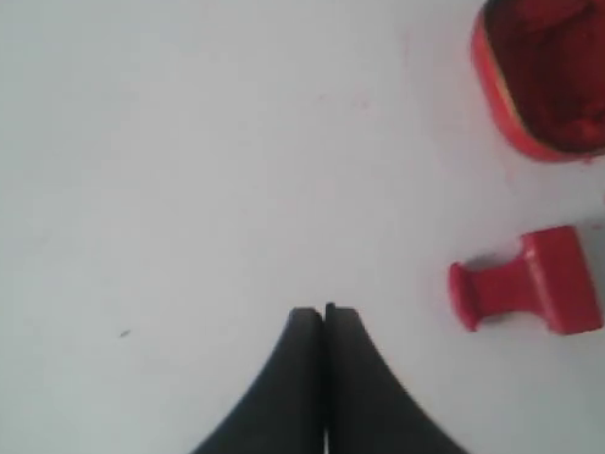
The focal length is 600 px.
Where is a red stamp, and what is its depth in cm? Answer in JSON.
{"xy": [529, 282], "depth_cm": 23.9}
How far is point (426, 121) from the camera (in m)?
0.266
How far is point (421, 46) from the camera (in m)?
0.273
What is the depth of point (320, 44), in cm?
27.1
